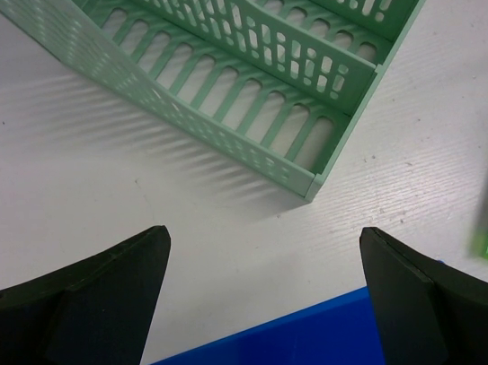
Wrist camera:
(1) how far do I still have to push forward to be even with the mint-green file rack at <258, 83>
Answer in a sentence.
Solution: Only counting the approach direction, the mint-green file rack at <258, 83> is forward of the fingertip plane by 18.3 cm.
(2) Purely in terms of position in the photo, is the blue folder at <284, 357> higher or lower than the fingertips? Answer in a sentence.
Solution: The blue folder at <284, 357> is lower in the photo.
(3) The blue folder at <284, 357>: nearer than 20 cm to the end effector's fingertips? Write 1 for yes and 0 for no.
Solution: 1
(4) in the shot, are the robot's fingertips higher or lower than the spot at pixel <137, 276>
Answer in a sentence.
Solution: The robot's fingertips are higher in the shot.
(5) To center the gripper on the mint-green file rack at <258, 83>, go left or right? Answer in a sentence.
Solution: In the photo, the mint-green file rack at <258, 83> is found to the left of the gripper.
